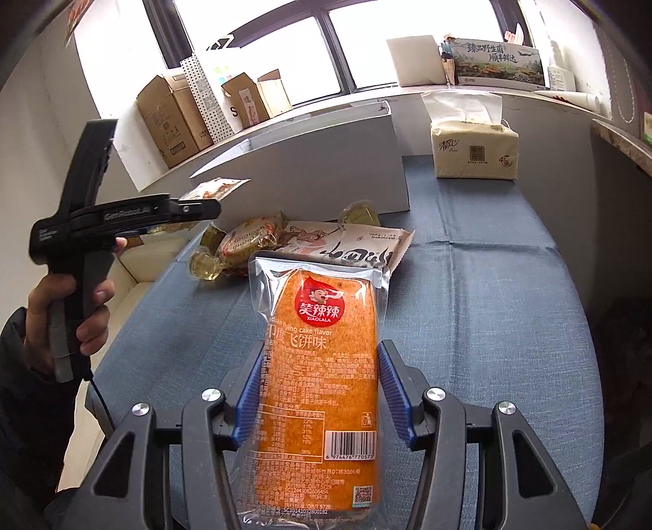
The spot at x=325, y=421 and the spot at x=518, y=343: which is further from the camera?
Looking at the spot at x=325, y=421 and the spot at x=518, y=343, the one further back is the spot at x=518, y=343.
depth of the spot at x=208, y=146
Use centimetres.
The range from the camera to the spot at x=208, y=146 is 79.3 cm.
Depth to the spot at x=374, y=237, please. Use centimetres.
The depth of the spot at x=374, y=237 is 22.4 cm.
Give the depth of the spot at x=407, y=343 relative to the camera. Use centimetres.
Looking through the camera, the spot at x=407, y=343 is about 16.7 cm away.
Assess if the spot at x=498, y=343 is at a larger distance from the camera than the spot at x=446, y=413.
yes
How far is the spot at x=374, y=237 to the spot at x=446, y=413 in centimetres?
The direct distance between the spot at x=374, y=237 and the spot at x=446, y=413 works out to 18.1 cm.
